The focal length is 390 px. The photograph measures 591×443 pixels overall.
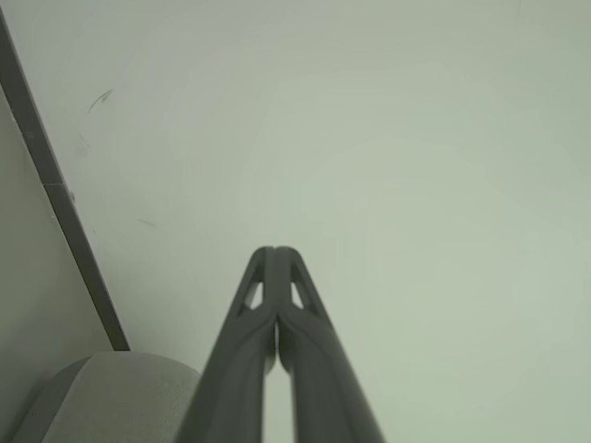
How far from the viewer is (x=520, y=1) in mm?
377

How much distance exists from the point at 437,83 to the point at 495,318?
0.350 m

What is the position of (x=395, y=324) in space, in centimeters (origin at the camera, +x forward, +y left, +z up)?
(57.0, -14.8, -15.2)

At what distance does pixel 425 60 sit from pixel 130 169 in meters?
0.390

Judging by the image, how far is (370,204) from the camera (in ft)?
1.590

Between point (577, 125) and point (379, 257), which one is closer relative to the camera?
point (577, 125)

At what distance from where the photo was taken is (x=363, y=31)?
0.403m

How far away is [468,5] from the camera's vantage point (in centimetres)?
38.3

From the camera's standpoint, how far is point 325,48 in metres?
0.414

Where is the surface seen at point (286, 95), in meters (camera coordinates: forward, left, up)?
(0.438, 0.010, 0.144)

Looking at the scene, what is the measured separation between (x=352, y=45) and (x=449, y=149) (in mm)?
157

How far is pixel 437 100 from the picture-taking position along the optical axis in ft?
1.383

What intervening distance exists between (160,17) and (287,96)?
0.167m

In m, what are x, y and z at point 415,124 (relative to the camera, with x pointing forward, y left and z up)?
(0.434, -0.134, 0.108)

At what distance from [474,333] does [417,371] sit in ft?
0.365

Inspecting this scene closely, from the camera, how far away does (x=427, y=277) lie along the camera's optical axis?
51.9 cm

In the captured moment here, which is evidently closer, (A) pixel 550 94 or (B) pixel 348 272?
(A) pixel 550 94

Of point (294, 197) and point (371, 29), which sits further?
point (294, 197)

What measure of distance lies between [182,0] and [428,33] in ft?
0.864

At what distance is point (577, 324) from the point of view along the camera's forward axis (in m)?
0.551

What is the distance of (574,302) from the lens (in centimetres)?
53.4
